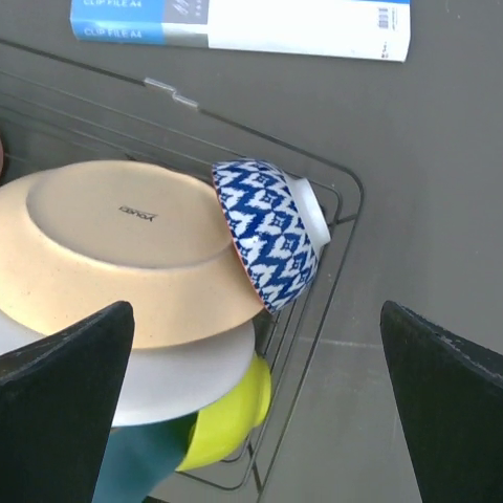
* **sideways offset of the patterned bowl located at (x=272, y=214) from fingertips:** right by 0.008m
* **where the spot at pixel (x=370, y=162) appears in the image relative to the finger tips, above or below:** above
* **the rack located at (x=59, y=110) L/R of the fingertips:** left
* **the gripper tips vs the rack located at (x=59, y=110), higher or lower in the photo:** lower
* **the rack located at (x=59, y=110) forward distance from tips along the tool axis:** 0.273m
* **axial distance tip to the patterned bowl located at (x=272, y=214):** 0.097m
